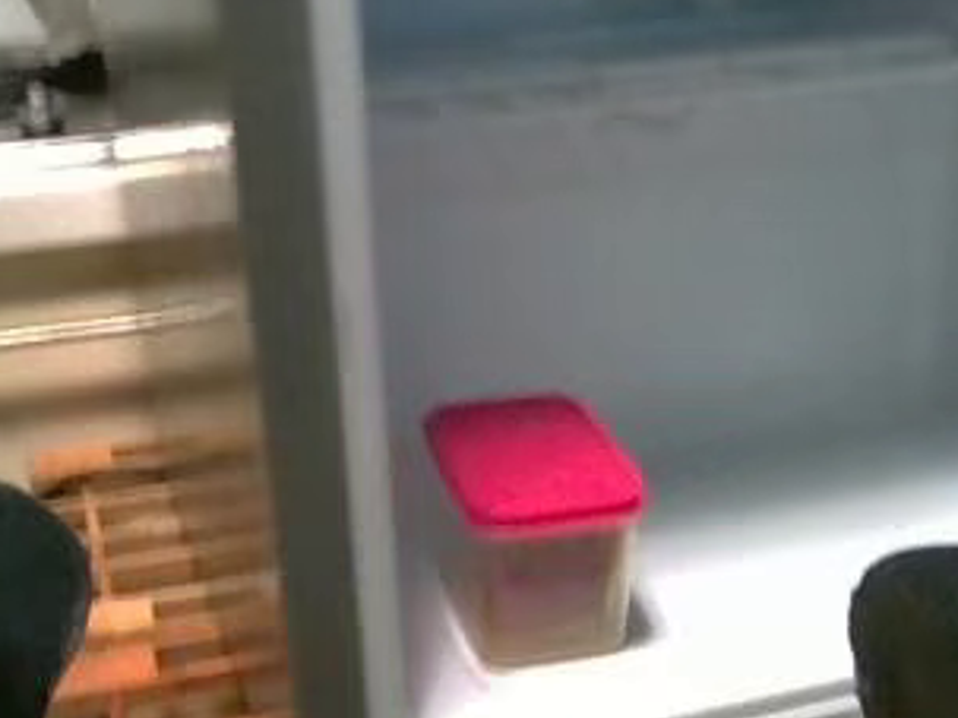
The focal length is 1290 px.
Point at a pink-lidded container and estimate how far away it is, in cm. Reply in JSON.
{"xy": [545, 488], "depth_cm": 43.7}
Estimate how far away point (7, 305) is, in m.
0.75
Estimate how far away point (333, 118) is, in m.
0.32
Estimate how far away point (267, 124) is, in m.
0.32
